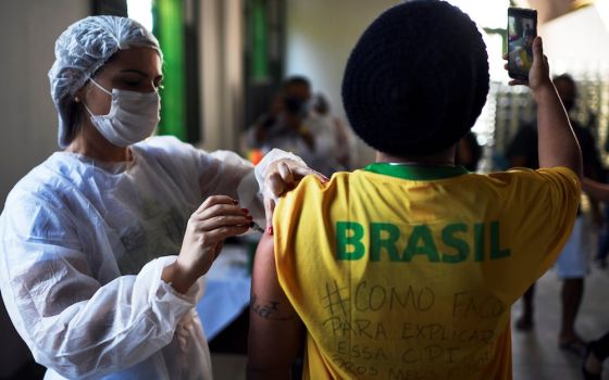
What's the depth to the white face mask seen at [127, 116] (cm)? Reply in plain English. The white face mask seen at [127, 116] sits 177.5cm from the camera.
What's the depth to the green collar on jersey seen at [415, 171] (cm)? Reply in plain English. The green collar on jersey seen at [415, 171] sits 136.8cm from the camera.
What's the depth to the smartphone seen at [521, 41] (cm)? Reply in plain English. The smartphone seen at [521, 41] sits 156.2cm from the camera.
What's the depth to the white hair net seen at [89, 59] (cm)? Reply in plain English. The white hair net seen at [89, 59] sits 174.8cm from the camera.
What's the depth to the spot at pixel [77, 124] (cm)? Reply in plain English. The spot at pixel [77, 124] sits 181.6cm from the camera.
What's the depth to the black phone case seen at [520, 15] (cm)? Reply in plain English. The black phone case seen at [520, 15] sits 157.2cm from the camera.
